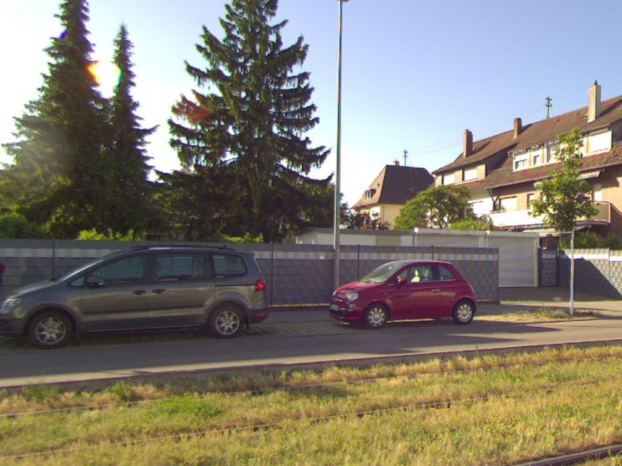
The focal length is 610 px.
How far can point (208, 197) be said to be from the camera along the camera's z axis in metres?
36.8

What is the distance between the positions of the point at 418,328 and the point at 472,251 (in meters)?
7.66

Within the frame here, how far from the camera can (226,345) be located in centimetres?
1036

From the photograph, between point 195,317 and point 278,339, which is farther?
point 195,317

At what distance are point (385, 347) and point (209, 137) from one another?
94.9ft

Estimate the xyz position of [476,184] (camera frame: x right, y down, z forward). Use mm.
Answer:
(12071, -3463, 43816)

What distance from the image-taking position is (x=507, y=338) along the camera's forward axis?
10.4 meters

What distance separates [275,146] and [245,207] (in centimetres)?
694

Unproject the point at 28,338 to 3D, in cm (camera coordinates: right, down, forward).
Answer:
(-472, 175, 1160)

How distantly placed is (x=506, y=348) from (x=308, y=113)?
1310 inches

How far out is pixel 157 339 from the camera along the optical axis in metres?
11.4

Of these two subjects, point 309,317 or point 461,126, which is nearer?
point 309,317

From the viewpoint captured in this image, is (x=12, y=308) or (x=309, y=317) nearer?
(x=12, y=308)

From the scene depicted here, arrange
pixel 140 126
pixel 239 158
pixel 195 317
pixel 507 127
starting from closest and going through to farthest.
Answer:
pixel 195 317 < pixel 140 126 < pixel 239 158 < pixel 507 127

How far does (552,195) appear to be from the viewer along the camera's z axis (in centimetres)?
1582

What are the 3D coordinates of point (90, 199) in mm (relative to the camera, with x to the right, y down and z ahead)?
(-8818, -1296, 27365)

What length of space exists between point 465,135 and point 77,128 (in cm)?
3376

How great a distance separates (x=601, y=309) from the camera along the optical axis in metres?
16.0

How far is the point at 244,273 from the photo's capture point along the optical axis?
12.5 m

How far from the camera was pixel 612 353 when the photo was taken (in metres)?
8.46

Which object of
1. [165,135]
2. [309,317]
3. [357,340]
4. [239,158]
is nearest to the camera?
[357,340]

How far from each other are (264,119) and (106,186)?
50.5ft

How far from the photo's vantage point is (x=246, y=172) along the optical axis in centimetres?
3516
